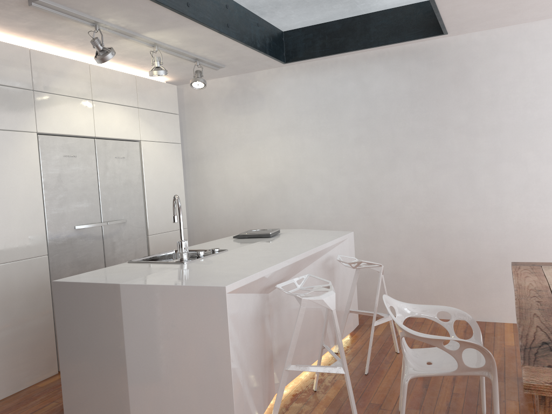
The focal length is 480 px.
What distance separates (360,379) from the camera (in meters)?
3.18

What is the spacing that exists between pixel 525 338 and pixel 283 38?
373 cm

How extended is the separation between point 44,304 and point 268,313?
5.95ft

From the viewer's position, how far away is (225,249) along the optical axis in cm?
321

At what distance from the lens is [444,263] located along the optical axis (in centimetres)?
431

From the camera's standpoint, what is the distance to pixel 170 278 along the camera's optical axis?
7.83 ft

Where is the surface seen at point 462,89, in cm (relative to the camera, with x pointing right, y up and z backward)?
(162, 102, -415)

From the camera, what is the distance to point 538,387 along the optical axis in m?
1.33

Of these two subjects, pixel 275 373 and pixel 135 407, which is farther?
pixel 275 373

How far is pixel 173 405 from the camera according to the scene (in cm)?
229

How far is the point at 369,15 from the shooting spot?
169 inches

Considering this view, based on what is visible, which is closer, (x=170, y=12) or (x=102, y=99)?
(x=170, y=12)

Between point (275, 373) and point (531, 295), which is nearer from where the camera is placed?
point (531, 295)

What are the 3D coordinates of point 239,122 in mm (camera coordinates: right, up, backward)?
(-388, 906, -5101)

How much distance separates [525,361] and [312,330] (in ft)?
6.54

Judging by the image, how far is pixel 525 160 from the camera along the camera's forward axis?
157 inches

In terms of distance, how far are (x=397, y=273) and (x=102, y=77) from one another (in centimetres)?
319

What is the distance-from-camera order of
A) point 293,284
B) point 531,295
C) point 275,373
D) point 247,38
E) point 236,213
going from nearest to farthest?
point 531,295 → point 275,373 → point 293,284 → point 247,38 → point 236,213

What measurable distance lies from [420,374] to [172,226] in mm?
3240

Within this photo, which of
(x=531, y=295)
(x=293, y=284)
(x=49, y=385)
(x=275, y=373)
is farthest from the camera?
(x=49, y=385)

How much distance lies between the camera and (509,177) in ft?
13.3

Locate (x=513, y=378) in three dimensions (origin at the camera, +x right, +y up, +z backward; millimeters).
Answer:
(1506, -1089, -3033)

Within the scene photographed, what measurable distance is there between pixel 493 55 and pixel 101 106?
3364 millimetres
